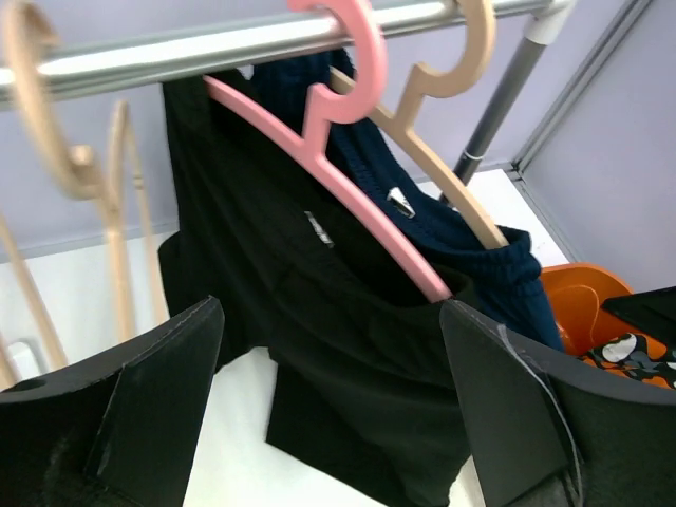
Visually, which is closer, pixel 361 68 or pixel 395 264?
pixel 361 68

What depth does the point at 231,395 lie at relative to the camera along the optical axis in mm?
603

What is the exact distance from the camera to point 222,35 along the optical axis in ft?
0.611

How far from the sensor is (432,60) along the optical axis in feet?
2.148

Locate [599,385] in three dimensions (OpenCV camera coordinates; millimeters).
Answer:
(46, 23, 73)

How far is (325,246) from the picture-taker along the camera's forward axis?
13.12 inches

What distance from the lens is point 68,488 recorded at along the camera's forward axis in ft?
0.225

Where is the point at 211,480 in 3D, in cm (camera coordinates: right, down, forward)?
(-17.0, 29.6, 54.2)

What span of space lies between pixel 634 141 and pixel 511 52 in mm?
287

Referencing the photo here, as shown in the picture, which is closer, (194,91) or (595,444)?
(595,444)

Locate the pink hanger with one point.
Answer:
(343,188)

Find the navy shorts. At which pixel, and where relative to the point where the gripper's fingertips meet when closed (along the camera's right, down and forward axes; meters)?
[496,275], offset (0.110, -0.007, 0.134)

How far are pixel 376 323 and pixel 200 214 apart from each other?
269 millimetres

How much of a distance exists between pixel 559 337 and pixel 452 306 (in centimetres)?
19.0

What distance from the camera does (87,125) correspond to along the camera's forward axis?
535 millimetres

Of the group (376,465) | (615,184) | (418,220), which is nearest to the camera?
(418,220)

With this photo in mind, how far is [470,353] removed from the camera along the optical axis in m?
0.121

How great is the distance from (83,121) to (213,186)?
0.278 m

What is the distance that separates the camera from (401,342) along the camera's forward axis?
0.292 m

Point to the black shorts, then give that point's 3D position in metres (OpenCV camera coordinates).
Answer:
(349,360), at (0.009, 0.093, 0.371)
